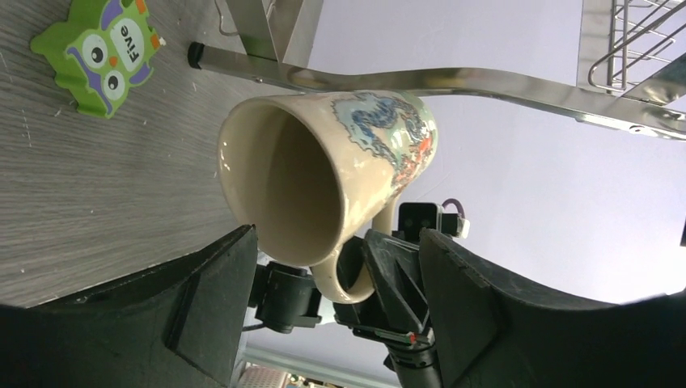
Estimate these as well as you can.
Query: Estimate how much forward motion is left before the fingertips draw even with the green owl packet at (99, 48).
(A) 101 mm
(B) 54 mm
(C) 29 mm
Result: A
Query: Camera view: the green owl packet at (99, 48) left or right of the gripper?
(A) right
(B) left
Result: B
